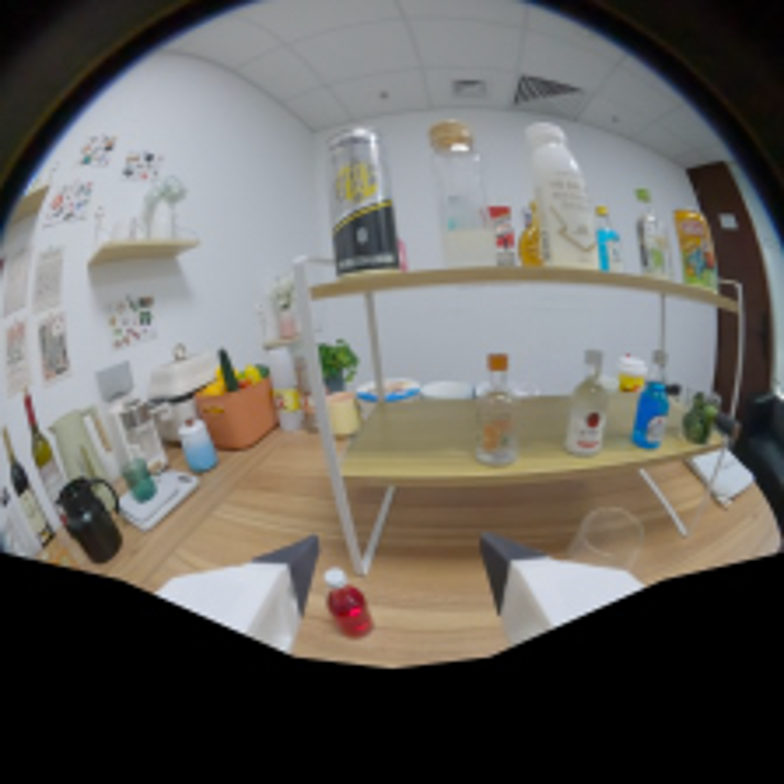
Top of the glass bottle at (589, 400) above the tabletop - 0.25 m
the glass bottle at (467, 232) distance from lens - 0.21 m
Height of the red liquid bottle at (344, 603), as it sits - 0.10 m
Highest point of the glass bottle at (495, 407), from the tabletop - 0.25 m
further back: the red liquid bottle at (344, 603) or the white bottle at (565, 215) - the red liquid bottle
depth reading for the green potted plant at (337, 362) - 1.47 m
